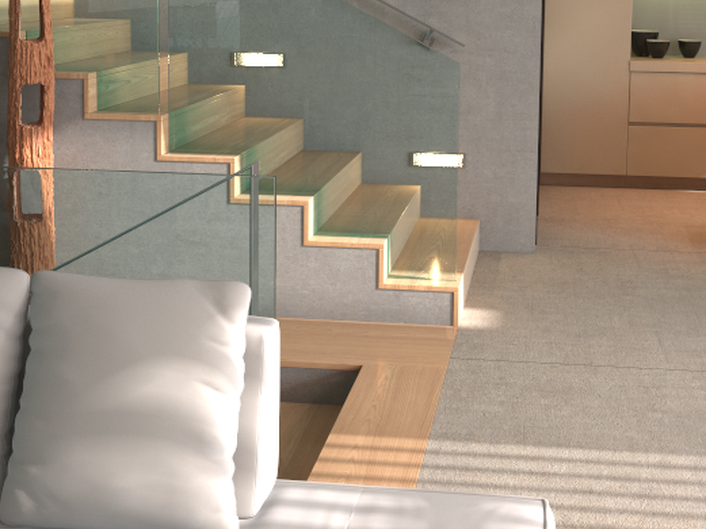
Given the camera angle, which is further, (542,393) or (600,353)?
(600,353)

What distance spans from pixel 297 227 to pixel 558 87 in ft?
12.0

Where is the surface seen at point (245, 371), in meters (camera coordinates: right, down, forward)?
(-0.22, 0.22, 2.55)

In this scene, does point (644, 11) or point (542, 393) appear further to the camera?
point (644, 11)

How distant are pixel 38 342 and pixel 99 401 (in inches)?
7.6

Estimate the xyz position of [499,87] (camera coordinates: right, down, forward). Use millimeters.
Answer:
(775, -936, 6262)

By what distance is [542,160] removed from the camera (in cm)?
836

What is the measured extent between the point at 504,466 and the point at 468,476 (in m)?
0.14

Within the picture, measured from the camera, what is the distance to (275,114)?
16.9 feet

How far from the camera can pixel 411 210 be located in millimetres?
5141

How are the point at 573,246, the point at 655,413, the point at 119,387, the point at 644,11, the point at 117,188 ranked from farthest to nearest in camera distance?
1. the point at 644,11
2. the point at 573,246
3. the point at 655,413
4. the point at 117,188
5. the point at 119,387

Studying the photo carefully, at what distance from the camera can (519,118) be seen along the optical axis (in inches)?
247

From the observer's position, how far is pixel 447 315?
202 inches

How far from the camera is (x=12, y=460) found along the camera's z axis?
2.49m

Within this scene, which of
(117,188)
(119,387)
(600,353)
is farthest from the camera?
(600,353)

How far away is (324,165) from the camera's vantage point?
516 cm

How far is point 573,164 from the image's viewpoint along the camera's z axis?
8321 mm

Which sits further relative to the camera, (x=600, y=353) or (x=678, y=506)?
(x=600, y=353)

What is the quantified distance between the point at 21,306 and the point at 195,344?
1.30ft

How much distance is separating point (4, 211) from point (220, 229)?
0.57 m

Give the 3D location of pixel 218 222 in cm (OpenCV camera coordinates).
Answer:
(-34, -11, 306)

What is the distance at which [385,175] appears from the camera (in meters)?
5.12

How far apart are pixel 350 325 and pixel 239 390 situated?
8.94 feet
